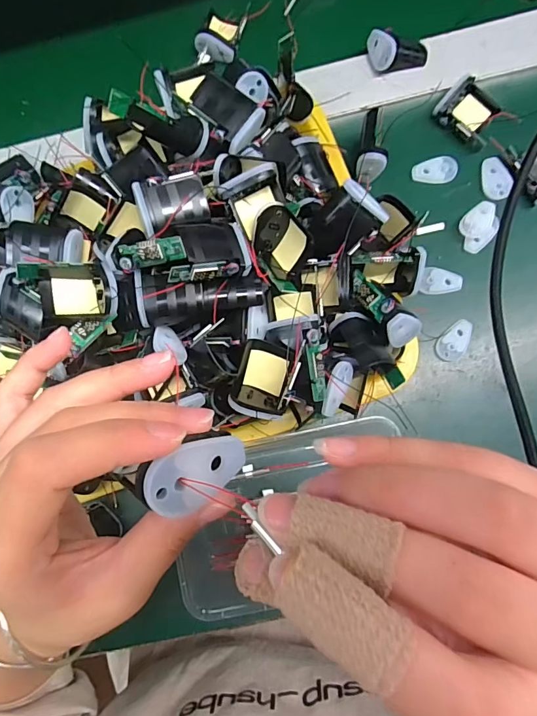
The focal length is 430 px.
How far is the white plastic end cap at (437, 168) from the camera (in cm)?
35.9
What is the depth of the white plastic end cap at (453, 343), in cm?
34.4
